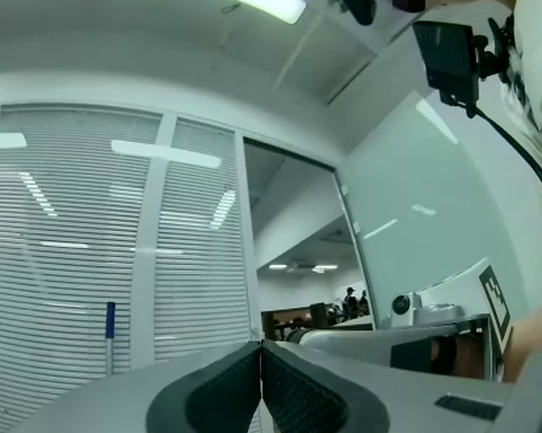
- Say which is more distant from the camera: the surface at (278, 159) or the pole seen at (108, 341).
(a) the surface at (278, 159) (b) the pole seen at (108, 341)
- (a)
